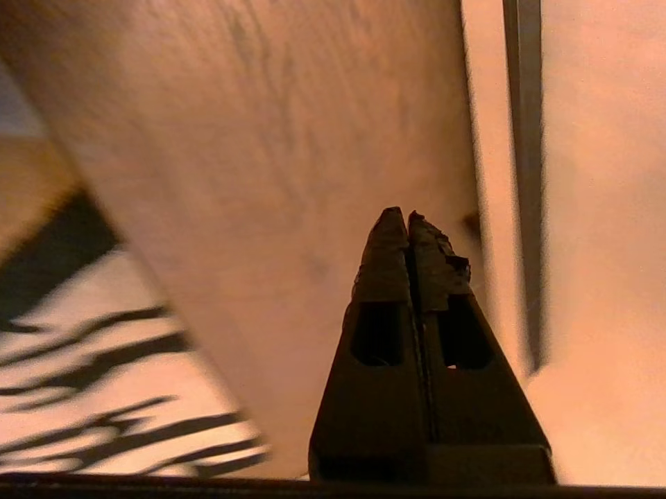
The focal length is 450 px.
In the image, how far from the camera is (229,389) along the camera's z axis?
0.76m

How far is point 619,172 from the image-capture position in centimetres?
20.8

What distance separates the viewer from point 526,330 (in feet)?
1.27

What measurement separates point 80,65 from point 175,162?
0.14 metres

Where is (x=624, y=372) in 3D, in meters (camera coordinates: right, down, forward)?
(0.177, 0.075, 0.257)

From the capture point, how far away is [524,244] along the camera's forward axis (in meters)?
0.33

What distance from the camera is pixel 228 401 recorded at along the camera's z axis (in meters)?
0.77

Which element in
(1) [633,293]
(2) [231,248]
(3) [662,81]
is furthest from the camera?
(2) [231,248]

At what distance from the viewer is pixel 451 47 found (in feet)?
1.66

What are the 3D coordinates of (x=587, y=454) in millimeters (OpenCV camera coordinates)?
(215, 173, 359)

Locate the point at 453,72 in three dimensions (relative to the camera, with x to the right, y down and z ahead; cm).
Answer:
(14.3, -21.0, 51.9)

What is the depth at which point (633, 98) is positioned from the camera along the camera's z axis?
0.604 feet

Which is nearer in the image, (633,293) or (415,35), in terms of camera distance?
(633,293)

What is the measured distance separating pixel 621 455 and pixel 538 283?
134mm

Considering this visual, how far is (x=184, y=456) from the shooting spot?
825mm

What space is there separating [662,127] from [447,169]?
415 millimetres

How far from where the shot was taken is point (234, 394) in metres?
0.76

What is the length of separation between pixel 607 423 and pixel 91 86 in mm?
582

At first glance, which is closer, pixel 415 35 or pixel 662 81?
pixel 662 81

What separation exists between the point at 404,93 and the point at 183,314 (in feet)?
1.43

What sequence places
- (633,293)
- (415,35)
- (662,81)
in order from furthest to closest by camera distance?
(415,35)
(633,293)
(662,81)

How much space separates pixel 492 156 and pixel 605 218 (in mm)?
186

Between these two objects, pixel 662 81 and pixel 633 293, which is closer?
pixel 662 81
